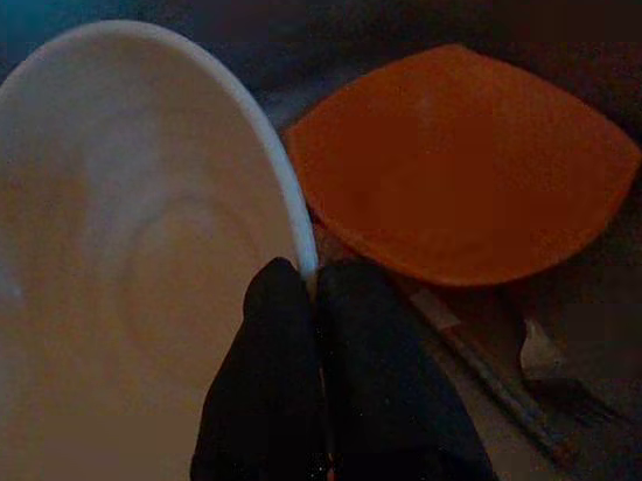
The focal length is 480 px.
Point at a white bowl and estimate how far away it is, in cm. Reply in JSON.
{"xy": [126, 189], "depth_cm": 16.9}
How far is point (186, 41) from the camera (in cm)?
11.0
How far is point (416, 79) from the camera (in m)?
0.335
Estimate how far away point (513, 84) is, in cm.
32.1
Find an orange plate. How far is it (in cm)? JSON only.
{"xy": [456, 168], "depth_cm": 31.8}
